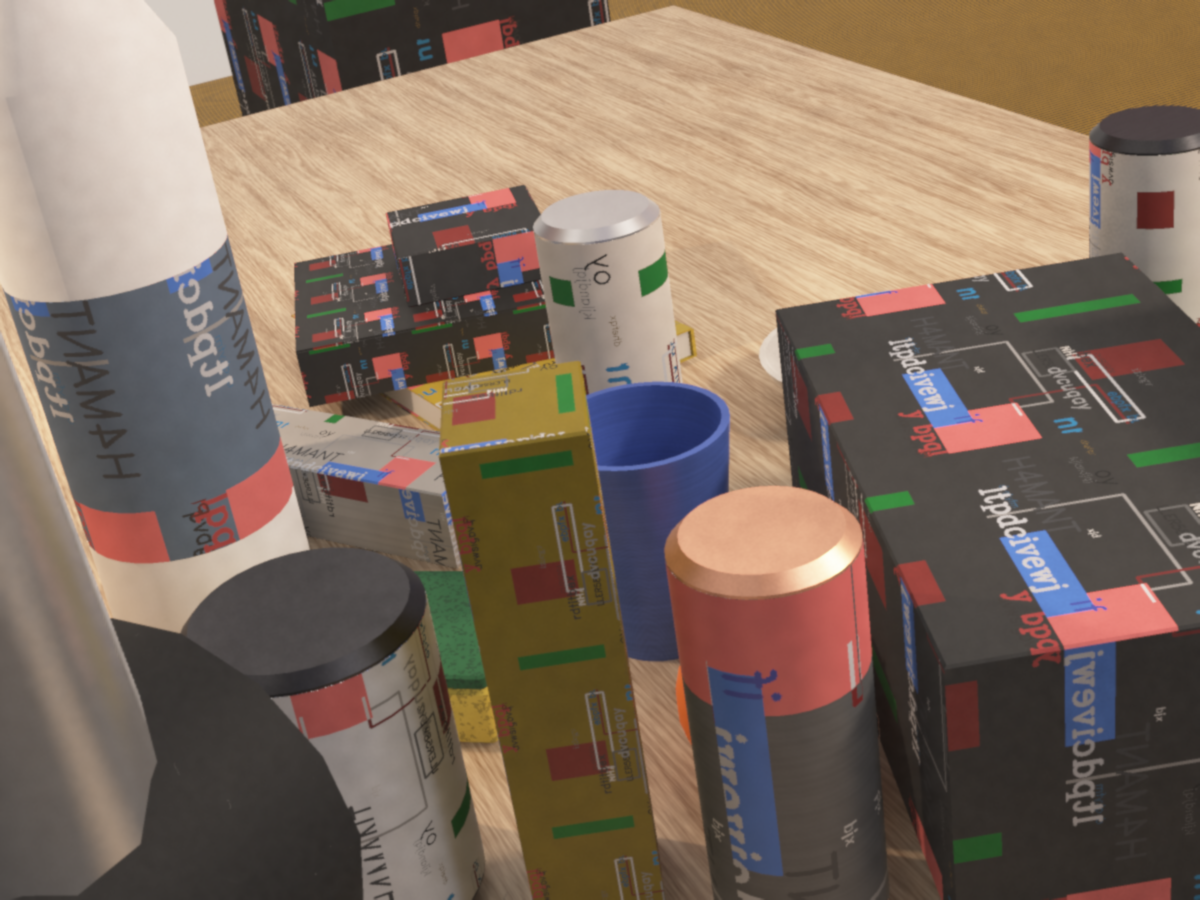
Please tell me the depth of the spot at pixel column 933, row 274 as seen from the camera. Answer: Looks like 905 millimeters.
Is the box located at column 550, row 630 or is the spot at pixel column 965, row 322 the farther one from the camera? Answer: The more distant is the spot at pixel column 965, row 322.
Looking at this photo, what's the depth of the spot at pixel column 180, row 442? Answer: 639 millimeters.
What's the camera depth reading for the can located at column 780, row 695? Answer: I'd say 432 millimeters.
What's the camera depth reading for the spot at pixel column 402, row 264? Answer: The camera is 831 millimeters from the spot at pixel column 402, row 264.
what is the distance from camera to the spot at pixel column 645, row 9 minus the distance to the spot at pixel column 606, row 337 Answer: My estimate is 4287 millimeters.
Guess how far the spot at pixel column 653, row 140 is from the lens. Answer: About 1187 millimeters.
